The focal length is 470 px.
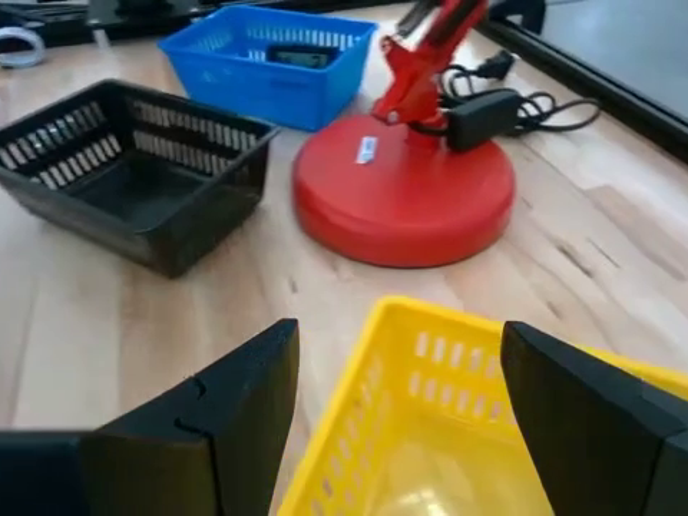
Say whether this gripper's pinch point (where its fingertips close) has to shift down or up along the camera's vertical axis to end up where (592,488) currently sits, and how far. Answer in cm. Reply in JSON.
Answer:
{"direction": "down", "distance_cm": 1.7}

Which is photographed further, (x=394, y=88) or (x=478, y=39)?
(x=478, y=39)

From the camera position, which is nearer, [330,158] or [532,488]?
[532,488]

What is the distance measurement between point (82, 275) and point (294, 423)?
160mm

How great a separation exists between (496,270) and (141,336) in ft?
0.650

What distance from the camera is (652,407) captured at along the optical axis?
6.4 cm

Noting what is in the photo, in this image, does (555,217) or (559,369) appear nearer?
(559,369)

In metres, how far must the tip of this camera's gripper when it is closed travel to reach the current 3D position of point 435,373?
0.089

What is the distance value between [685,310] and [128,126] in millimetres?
386

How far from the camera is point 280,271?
0.897ft

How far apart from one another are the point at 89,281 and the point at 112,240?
30 millimetres

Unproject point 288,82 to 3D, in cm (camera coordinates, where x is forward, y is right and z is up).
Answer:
(35.3, -4.1, 13.2)

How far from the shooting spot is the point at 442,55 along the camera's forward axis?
0.271 metres

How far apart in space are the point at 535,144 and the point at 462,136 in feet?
0.338

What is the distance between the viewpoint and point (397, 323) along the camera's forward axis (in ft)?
0.595

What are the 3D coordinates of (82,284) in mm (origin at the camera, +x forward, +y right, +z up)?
(270, -149, -15)

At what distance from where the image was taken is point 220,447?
0.062m

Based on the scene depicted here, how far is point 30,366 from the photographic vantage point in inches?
9.12

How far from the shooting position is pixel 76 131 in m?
0.333

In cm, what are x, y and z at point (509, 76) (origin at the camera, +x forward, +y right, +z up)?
(45.5, 16.4, 17.9)

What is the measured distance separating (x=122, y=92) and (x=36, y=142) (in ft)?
0.222

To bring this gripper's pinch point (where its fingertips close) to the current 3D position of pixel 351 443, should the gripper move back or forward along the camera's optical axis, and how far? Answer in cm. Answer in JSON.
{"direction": "forward", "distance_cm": 5.2}

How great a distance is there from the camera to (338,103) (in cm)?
39.4

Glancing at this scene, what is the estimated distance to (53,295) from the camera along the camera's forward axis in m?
0.264

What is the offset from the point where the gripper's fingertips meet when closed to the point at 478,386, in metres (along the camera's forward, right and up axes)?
(0.077, 0.040, -0.032)

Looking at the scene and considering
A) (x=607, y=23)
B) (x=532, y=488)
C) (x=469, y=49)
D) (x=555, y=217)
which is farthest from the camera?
(x=607, y=23)

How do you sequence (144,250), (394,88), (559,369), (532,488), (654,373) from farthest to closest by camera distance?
(394,88) > (144,250) > (532,488) > (654,373) > (559,369)
